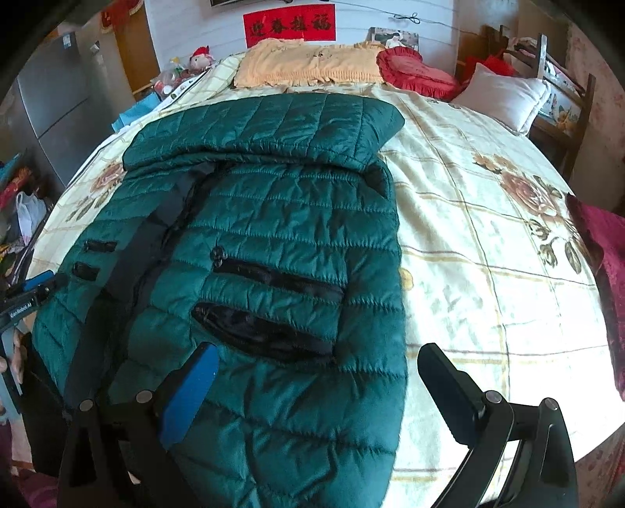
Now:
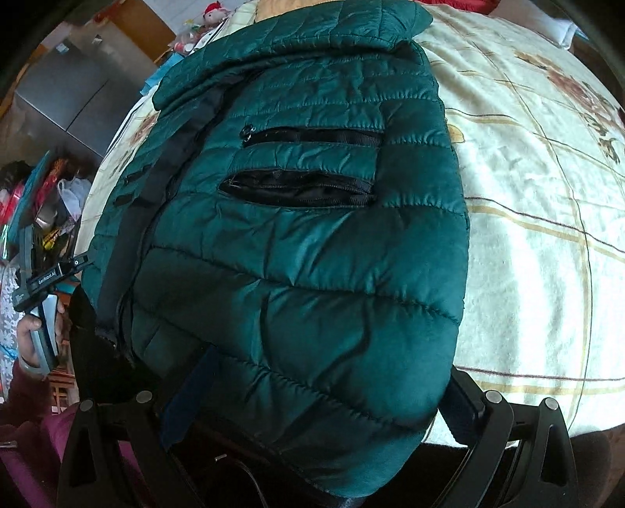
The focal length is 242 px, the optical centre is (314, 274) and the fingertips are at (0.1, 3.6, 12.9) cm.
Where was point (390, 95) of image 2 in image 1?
[356, 241]
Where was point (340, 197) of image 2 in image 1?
[305, 354]
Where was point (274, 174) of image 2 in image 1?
[247, 319]
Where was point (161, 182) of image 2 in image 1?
[129, 281]
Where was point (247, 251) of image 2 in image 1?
[227, 394]
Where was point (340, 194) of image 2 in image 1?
[306, 353]
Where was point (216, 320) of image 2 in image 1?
[204, 444]
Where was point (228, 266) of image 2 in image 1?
[209, 401]
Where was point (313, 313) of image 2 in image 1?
[291, 452]
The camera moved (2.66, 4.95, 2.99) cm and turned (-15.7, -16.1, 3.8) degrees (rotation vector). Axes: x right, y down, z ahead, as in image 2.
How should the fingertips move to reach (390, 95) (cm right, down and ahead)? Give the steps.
Match in image 1: (356, 241)
Lens distortion: too large to triangulate
Estimated depth ≈ 13.3 cm
Right of the camera ≈ 5.5 cm
Down from the camera ≈ -13.0 cm
From the fingertips = (right, down, depth) − fingertips = (5.5, -13.0, 13.3) − (0.1, 3.6, 12.9) = (5.4, -16.6, 0.4) cm
Between the fingers? no
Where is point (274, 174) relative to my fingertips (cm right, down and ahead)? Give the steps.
Match in image 1: (247, 319)
Lens distortion: too large to triangulate
Estimated depth ≈ 14.3 cm
Right of the camera ≈ -2.6 cm
Down from the camera ≈ -6.4 cm
From the fingertips = (right, down, depth) − fingertips = (-2.6, -6.4, 14.3) − (0.1, 3.6, 12.9) = (-2.7, -10.0, 1.4) cm
Between the fingers? no
